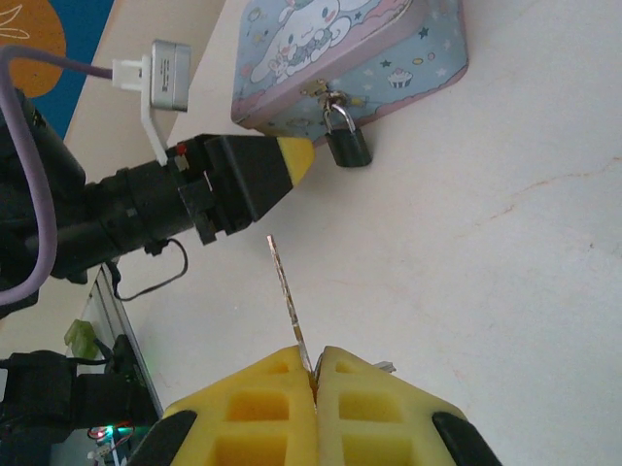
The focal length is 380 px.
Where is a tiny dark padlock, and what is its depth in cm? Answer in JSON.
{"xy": [346, 143], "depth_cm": 28.2}
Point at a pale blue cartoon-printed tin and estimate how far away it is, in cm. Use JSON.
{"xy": [383, 52], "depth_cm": 22.9}
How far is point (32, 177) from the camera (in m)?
0.19
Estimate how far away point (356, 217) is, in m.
0.29
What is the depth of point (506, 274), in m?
0.21
